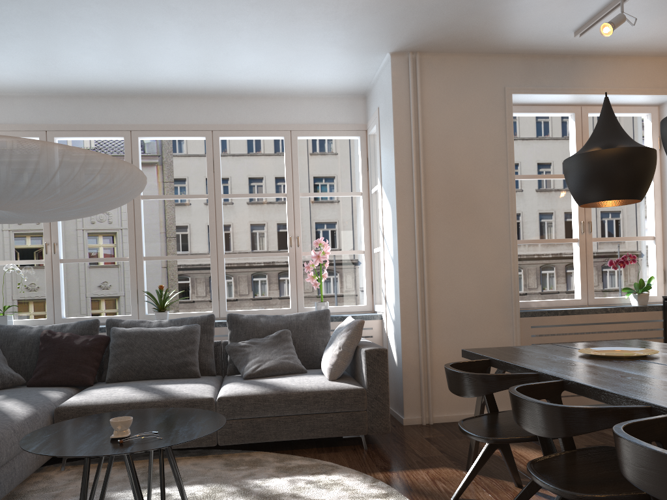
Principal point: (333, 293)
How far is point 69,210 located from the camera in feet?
8.74

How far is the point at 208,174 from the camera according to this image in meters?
5.05

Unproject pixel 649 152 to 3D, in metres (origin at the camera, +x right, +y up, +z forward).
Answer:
(1.44, 0.64, 2.62)

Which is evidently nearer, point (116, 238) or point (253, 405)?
point (253, 405)

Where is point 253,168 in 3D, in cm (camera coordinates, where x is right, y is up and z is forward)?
(-819, 1277, 5912)

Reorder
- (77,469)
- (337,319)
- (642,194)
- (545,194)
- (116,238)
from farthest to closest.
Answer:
(116,238)
(545,194)
(337,319)
(77,469)
(642,194)

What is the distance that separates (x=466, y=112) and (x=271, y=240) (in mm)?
55233

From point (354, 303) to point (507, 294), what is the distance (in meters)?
53.3

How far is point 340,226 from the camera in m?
58.1

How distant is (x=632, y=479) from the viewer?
4.54 feet

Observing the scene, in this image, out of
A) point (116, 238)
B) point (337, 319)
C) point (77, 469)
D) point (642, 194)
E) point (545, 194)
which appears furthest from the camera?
point (116, 238)

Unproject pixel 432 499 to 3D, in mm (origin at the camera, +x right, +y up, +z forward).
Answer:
(483, -1010, 2819)

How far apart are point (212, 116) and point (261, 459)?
306 centimetres

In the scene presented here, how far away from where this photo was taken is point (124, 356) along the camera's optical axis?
415 cm

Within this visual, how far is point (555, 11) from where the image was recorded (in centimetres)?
373

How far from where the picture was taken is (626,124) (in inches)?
1904

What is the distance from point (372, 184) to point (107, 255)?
1920 inches

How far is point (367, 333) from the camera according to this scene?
4933mm

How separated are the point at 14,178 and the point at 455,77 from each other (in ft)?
10.8

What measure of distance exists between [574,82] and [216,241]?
126 inches

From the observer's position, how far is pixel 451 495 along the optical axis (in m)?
2.87

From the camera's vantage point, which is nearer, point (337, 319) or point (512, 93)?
point (512, 93)

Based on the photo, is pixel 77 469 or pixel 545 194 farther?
pixel 545 194
